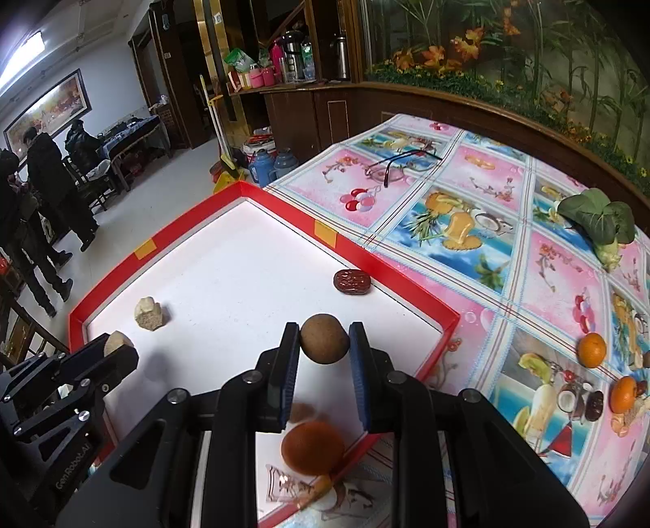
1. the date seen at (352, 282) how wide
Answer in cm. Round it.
roughly 2 cm
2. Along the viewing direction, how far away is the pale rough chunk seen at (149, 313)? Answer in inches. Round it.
roughly 7 in
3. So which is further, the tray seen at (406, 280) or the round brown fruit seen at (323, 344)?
the tray
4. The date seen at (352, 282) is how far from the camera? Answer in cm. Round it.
roughly 18 cm
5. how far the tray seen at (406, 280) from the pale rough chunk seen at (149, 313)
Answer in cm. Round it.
roughly 20 cm
